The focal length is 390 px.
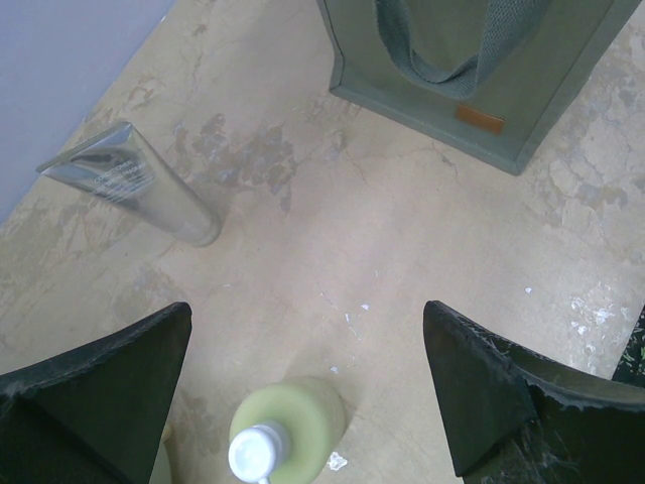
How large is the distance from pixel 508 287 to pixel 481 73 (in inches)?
8.70

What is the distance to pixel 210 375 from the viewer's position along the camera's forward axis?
419 millimetres

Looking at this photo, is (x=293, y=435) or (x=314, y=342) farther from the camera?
(x=314, y=342)

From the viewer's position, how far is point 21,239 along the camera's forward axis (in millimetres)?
506

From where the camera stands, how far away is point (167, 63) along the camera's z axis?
55.0 centimetres

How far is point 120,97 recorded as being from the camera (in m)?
0.546

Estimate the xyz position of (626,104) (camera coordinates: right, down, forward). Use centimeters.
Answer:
(33.1, -15.6, 42.9)

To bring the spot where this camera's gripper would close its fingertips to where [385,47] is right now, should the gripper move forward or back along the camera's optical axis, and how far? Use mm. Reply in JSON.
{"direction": "forward", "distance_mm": 148}

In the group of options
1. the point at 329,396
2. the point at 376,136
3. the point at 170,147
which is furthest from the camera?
the point at 170,147

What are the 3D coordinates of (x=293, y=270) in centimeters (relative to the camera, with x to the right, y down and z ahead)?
(-3.8, 2.8, 43.7)

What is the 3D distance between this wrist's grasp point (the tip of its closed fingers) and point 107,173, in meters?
0.245

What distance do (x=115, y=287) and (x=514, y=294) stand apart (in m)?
0.448

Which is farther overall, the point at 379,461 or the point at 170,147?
the point at 170,147

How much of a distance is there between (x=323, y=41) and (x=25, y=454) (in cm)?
54.6

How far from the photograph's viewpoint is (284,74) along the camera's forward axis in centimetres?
51.3

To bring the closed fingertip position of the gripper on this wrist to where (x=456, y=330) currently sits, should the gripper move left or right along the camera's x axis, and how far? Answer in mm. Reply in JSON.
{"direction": "right", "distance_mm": 46}

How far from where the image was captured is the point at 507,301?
1.289ft

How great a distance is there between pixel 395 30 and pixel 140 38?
1.471ft

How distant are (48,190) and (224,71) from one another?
11.24 inches

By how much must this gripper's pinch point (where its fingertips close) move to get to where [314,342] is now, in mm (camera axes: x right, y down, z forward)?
(-5, 77, 264)

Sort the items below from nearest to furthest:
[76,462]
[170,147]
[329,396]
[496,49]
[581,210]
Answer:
[76,462]
[496,49]
[329,396]
[581,210]
[170,147]

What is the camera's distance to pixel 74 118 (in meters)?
0.539

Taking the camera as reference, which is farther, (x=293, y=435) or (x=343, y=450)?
(x=343, y=450)

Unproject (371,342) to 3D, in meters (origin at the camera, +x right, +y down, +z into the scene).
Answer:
(0.045, 0.099, 0.403)

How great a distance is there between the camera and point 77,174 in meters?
0.297

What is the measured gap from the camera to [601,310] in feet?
1.239

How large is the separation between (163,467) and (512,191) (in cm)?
44.6
